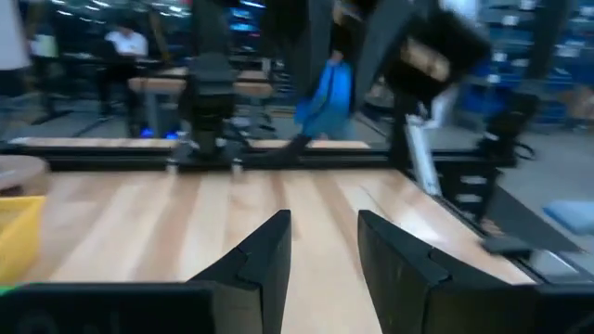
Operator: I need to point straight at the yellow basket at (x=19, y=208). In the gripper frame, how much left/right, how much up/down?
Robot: 28.1 centimetres to the left, 7.8 centimetres down
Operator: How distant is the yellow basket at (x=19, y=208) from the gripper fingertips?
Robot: 33.3 centimetres
